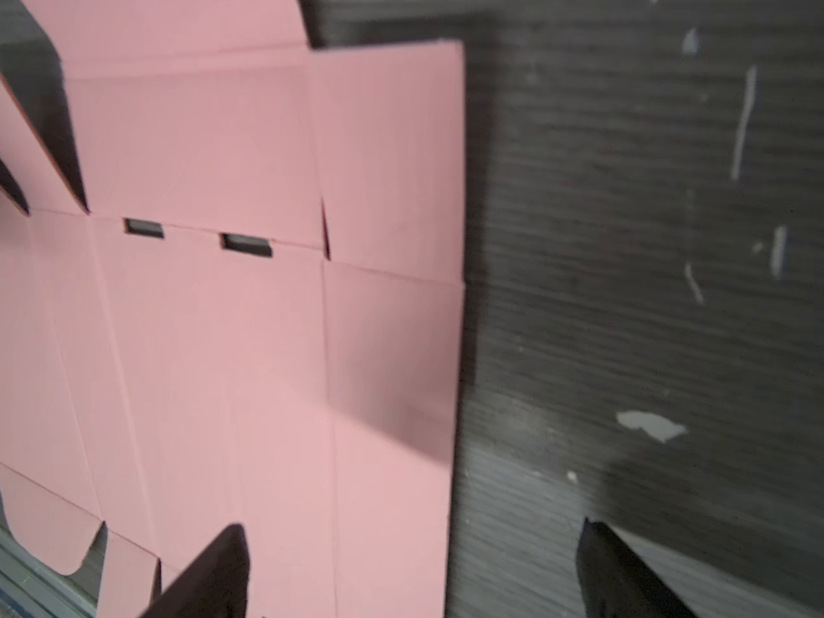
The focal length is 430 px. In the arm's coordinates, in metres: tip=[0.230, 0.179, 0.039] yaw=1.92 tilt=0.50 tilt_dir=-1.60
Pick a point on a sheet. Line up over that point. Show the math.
Sheet: at (228, 309)
Spot straight below the gripper: (454, 472)
Gap right in the image ~ -0.070 m
Gap up in the image ~ 0.035 m
Image right, in the arm's axes = (cos(yaw), sin(yaw)) = (cos(1.92), sin(1.92)) = (-0.342, 0.940)
Image up, in the arm's axes = (-sin(yaw), cos(yaw)) = (-0.940, -0.342)
Move = gap right * image right + gap up * image up = -0.070 * (-0.342, 0.940) + 0.035 * (-0.940, -0.342) = (-0.009, -0.078) m
New position = tip + move = (0.230, 0.179) + (-0.009, -0.078) = (0.221, 0.101) m
Length of the move = sqrt((-0.009)**2 + (-0.078)**2) = 0.079 m
Lined up before moving (within 0.02 m)? 0.079 >= 0.02, so no
